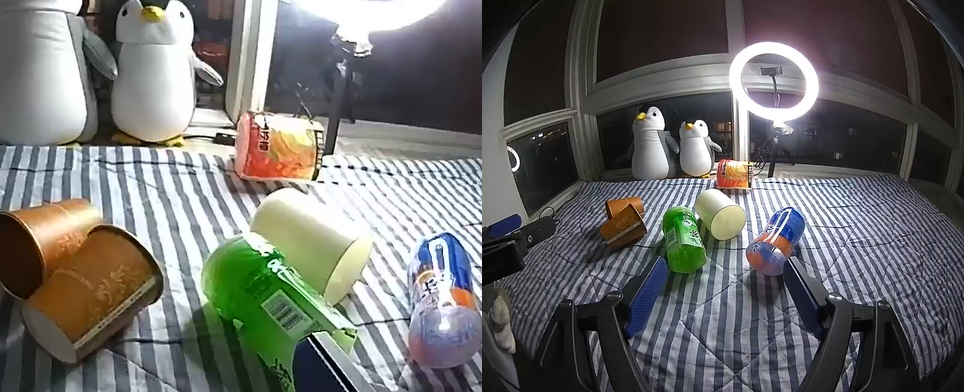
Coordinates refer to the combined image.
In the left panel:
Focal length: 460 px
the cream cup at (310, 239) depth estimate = 387 mm
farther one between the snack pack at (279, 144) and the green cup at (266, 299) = the snack pack
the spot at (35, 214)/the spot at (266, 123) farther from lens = the spot at (266, 123)
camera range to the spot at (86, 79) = 596 mm
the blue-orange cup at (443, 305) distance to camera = 340 mm
